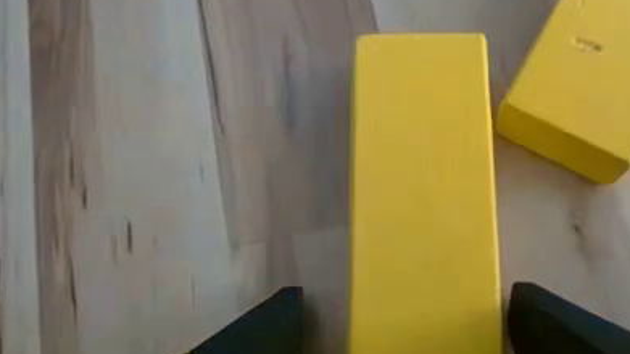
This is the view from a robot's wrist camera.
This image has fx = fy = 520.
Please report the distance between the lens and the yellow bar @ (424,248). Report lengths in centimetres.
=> About 9.7 centimetres.
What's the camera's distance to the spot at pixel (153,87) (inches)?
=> About 5.3 inches.
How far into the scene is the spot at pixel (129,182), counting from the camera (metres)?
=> About 0.127 metres.
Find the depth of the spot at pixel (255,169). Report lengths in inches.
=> About 4.9 inches.
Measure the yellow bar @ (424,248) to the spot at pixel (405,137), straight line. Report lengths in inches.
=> About 0.9 inches.
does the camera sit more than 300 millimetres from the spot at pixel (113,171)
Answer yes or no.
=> No.
